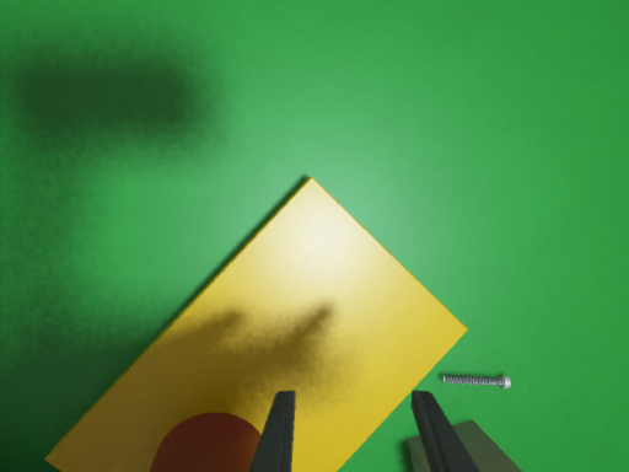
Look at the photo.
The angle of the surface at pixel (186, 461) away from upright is 0 deg.
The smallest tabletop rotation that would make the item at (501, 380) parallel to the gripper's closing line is 6 deg.
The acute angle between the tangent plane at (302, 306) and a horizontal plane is 0 deg.
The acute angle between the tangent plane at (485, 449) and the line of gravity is 0 deg.
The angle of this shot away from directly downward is 10 deg.
